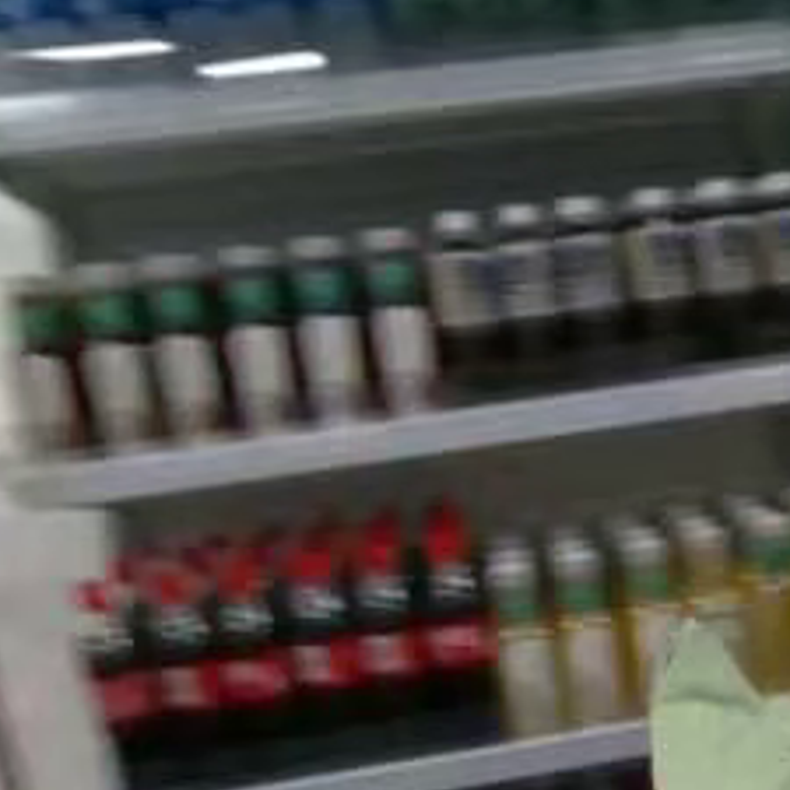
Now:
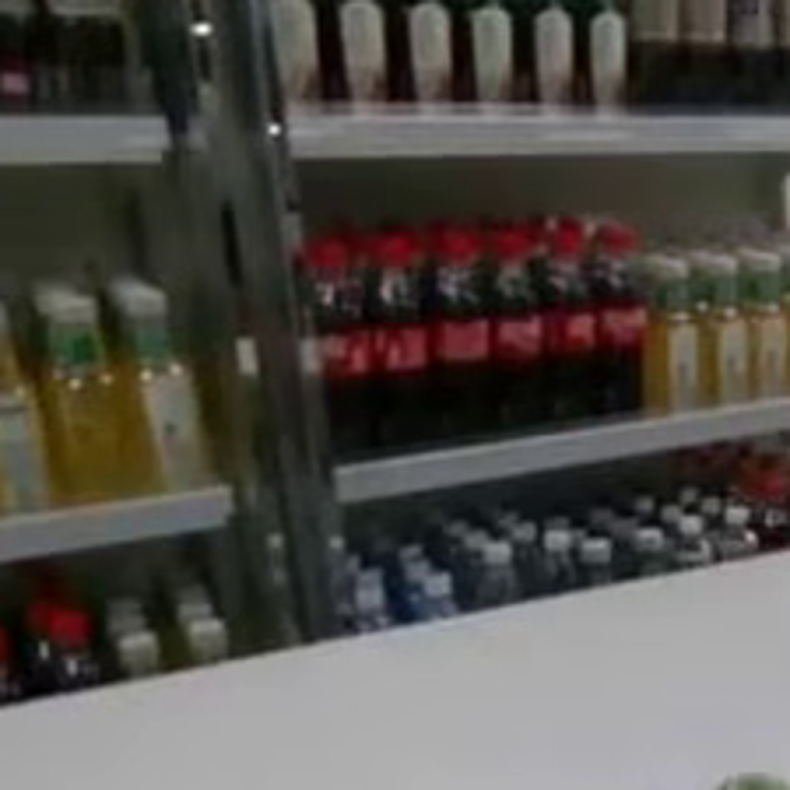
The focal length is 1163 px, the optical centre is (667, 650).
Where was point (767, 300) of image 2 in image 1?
out of view
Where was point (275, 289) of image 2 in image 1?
out of view
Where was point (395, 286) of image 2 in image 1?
out of view
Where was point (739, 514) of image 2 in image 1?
out of view
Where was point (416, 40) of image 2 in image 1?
out of view
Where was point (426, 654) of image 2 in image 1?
out of view
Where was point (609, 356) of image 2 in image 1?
out of view
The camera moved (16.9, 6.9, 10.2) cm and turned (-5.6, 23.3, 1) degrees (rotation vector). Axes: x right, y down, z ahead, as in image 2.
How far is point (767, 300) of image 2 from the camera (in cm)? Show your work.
In image 1: out of view, so can't triangulate
Depth: about 151.3 cm
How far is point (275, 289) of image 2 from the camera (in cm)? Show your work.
In image 1: out of view, so can't triangulate
Depth: about 109.4 cm
